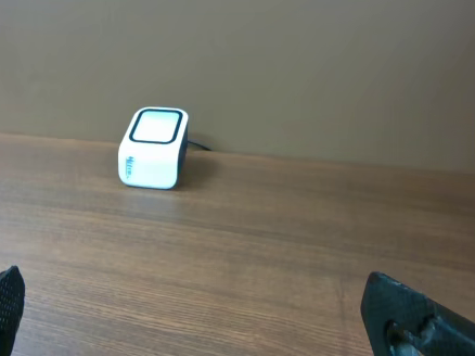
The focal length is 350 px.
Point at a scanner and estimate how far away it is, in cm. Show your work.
Location: (154, 149)
Endpoints: (120, 144), (184, 150)
Span in the image = √((184 − 120)² + (150 − 144)²) = 64 px
Real span ≈ 9.5 cm
Depth = focal length × real span ÷ span in the image = 350 × 9.5 ÷ 64 = 52.0 cm
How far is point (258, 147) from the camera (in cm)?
62.5
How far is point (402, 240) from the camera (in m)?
0.409
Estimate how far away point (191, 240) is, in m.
0.408
